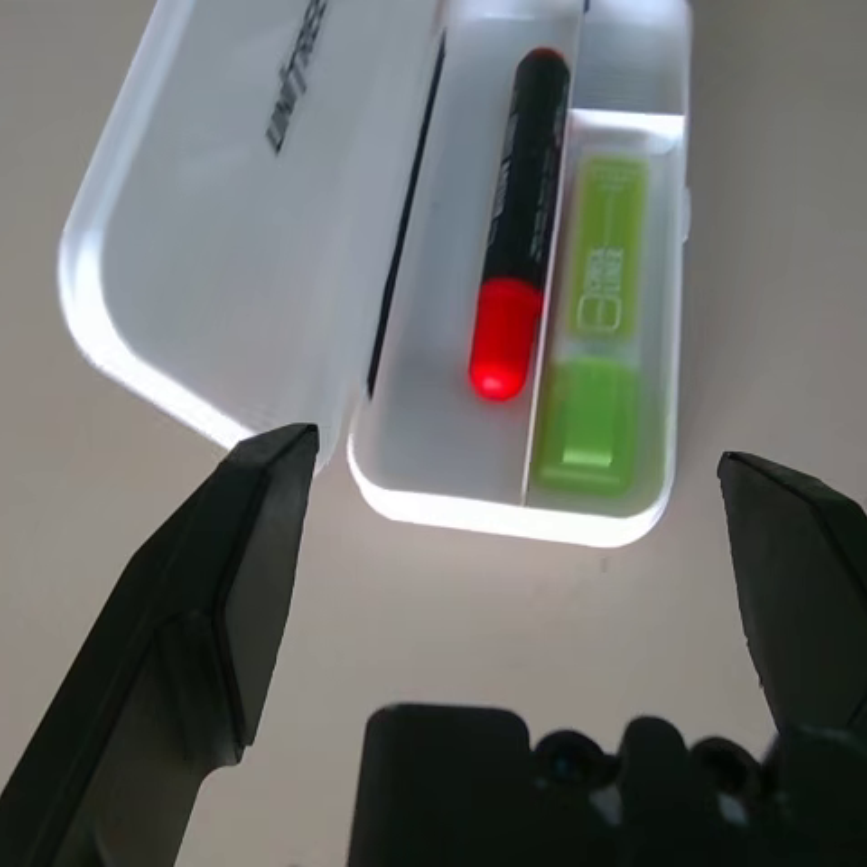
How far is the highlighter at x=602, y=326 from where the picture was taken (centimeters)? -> about 19.7cm
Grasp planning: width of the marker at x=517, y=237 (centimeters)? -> about 1.8cm
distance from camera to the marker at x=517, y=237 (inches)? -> about 8.0in
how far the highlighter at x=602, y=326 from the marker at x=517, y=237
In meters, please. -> about 0.036m
